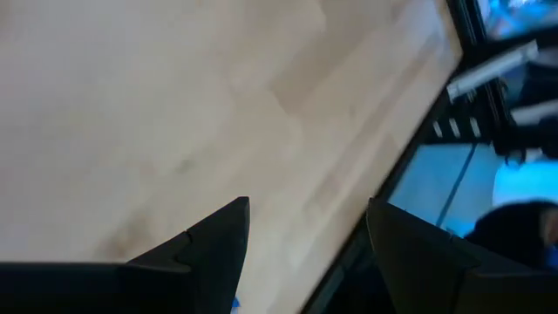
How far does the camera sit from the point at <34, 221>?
20.4 cm
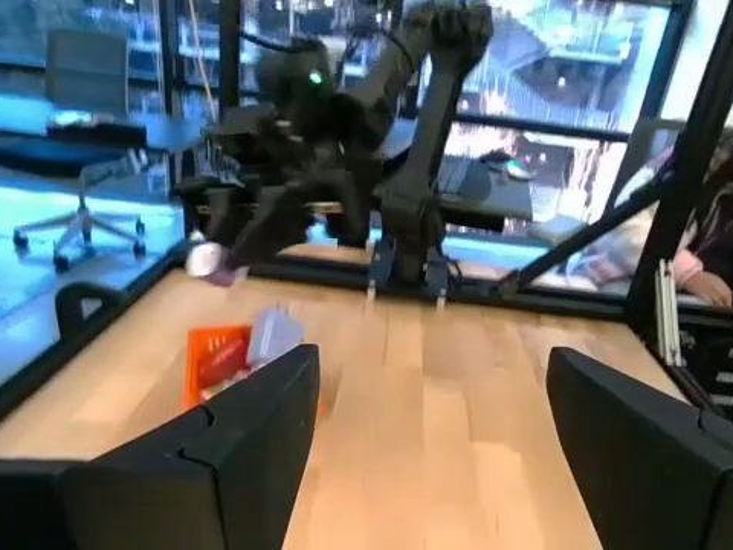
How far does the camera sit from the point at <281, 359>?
9.8 cm
